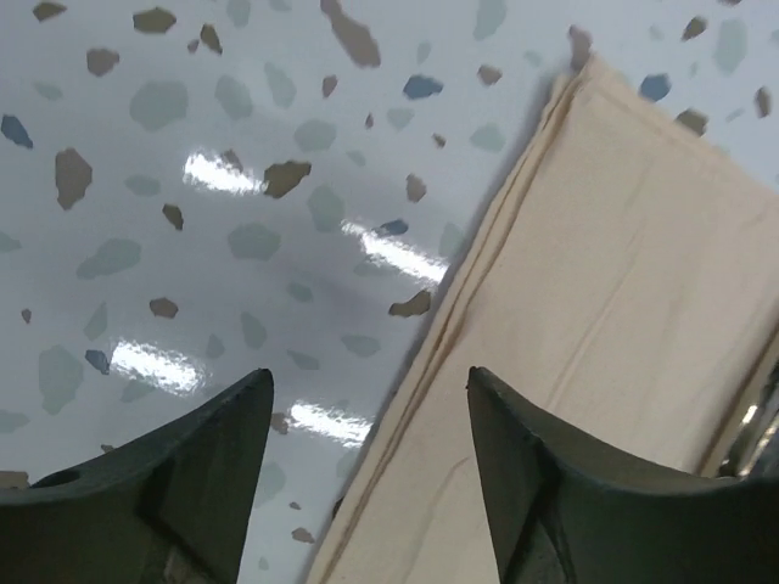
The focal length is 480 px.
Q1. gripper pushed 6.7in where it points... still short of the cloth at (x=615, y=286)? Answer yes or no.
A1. no

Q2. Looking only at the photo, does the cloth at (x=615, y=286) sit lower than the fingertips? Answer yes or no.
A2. no

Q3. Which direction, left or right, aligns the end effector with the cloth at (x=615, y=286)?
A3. right

